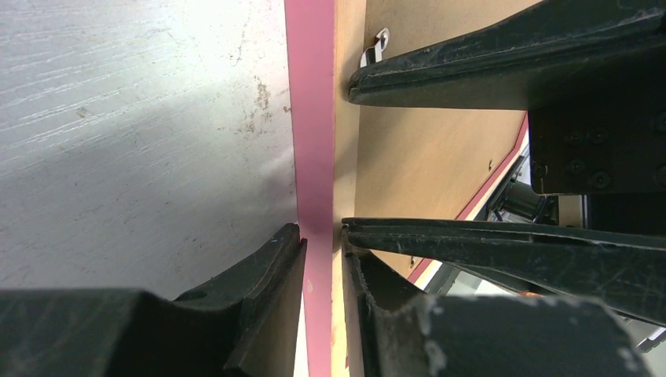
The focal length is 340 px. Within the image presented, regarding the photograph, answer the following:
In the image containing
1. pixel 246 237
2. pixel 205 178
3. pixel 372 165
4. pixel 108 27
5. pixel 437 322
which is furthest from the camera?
pixel 372 165

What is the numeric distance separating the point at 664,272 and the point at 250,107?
11.3 cm

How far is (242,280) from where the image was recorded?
8.4 cm

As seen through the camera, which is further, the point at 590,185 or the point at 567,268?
the point at 590,185

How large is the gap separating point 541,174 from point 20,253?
0.161m

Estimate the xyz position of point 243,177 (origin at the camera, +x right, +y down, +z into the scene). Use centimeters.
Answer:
(-3.0, -0.5, 11.9)

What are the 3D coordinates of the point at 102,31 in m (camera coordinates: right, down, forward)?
(-0.049, -0.034, 0.071)

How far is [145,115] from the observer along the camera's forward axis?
0.279 ft

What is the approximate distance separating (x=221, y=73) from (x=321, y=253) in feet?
0.282

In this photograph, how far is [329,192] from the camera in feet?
0.428

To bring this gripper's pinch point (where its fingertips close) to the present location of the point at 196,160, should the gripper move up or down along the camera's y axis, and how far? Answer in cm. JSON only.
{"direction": "up", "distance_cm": 2.7}

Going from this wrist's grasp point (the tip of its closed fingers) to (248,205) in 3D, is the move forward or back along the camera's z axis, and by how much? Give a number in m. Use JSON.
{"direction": "back", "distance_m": 0.024}

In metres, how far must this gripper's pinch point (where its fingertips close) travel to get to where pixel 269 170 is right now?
0.038

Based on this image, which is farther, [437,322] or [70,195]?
[70,195]

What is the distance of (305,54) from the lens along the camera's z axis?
0.108 meters

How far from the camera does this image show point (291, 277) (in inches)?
4.37

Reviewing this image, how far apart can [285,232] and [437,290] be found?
425 millimetres

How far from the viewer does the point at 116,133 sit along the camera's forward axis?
0.081 metres

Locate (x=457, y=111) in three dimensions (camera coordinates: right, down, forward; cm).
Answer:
(8.9, -5.7, 23.9)

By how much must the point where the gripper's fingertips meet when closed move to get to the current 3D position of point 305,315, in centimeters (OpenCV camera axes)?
(-0.9, 5.0, 3.6)

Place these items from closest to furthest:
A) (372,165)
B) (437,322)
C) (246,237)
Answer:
(437,322), (246,237), (372,165)

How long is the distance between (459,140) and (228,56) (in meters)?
0.215

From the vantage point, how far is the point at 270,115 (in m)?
0.117

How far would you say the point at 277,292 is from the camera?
0.088m

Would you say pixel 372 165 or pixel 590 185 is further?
pixel 372 165

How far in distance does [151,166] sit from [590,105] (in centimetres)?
13.9

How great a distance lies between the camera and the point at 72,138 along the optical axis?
2.94 inches
